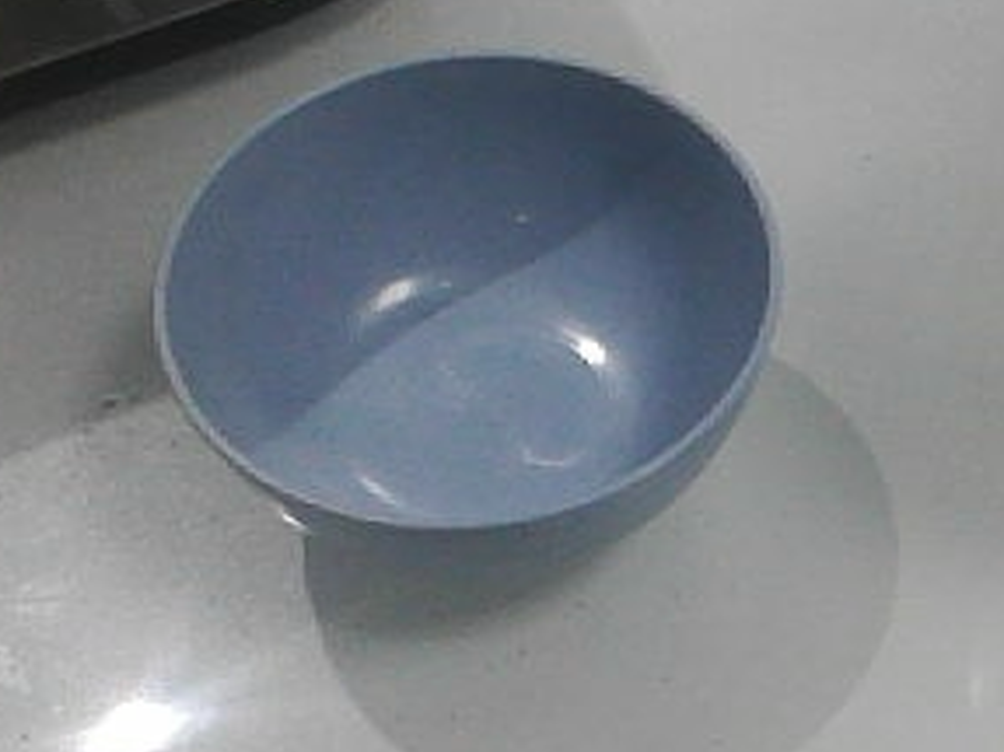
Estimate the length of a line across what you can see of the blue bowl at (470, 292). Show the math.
Real span ~ 13.2 cm
Edges: (159, 299), (774, 299)
Apparent span = 774 - 159 = 615 px
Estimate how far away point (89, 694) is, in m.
0.38
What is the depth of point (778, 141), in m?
0.47
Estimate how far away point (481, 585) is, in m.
0.39
